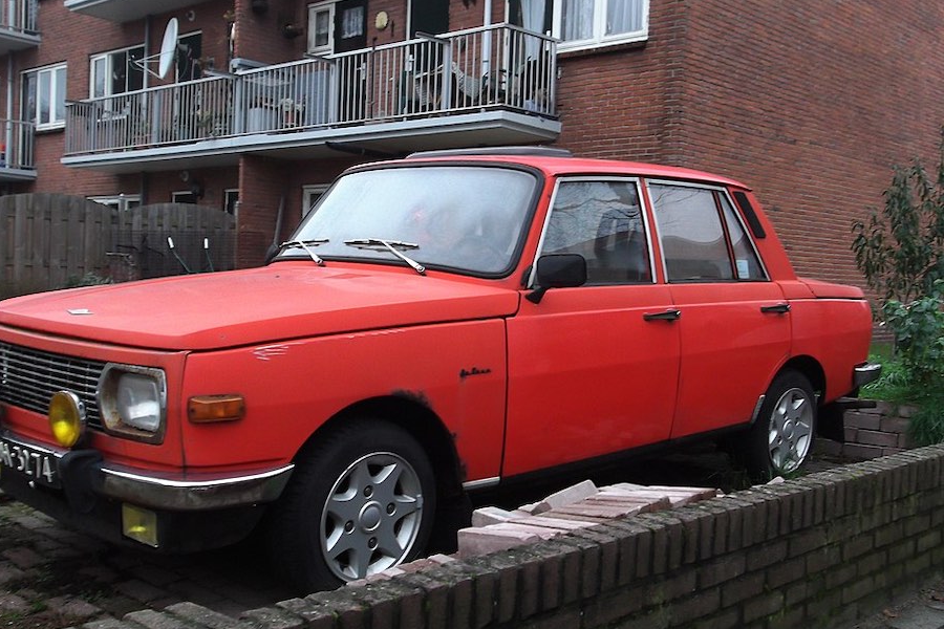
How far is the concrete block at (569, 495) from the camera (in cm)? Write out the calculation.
Endpoints: (532, 513), (596, 487)
Real size ≈ 28.3 cm
Apparent size = sqrt((596 - 532)^2 + (513 - 487)^2) = 69 px
Focal length ≈ 960 px
Depth = focal length * real size / apparent size = 960 * 28.3 / 69 = 393.7 cm
